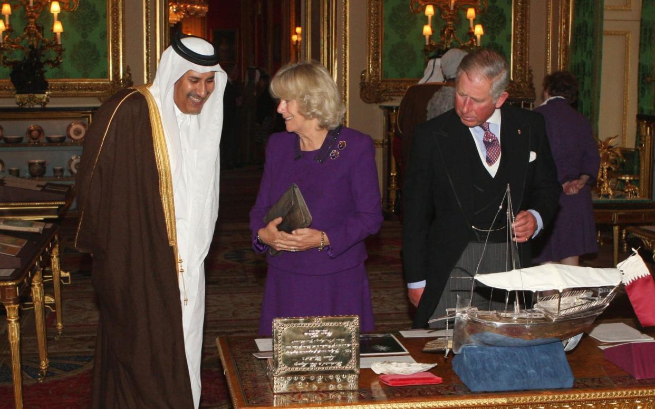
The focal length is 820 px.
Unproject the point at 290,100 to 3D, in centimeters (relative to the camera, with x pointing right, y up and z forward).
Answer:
(-15, 41, 323)

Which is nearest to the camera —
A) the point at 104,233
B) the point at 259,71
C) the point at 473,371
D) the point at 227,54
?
the point at 473,371

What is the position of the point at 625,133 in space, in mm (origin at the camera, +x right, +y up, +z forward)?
(3803, 906, 10461)

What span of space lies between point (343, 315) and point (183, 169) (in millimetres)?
1129

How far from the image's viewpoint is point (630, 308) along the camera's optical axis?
630 cm

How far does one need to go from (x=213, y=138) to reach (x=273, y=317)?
2.55 feet

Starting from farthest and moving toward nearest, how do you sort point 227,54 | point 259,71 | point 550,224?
point 227,54 > point 259,71 > point 550,224

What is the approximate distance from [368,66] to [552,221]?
5639 millimetres

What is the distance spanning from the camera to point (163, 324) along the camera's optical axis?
3059 millimetres

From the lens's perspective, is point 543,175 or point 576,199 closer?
point 543,175

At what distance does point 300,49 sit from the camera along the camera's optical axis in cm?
1677

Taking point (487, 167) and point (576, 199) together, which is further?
point (576, 199)

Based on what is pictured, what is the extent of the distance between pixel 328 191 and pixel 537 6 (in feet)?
29.0

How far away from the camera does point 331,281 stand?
331cm

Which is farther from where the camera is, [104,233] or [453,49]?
[453,49]

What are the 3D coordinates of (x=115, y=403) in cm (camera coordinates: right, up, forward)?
(-82, -77, 317)

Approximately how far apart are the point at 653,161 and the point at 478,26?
9.64ft

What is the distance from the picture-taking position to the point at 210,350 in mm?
5230

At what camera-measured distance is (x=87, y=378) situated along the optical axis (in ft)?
15.2

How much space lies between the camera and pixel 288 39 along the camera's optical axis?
17781 millimetres

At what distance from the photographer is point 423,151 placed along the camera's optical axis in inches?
126

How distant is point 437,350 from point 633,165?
7.90m

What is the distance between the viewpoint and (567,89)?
5.65 m
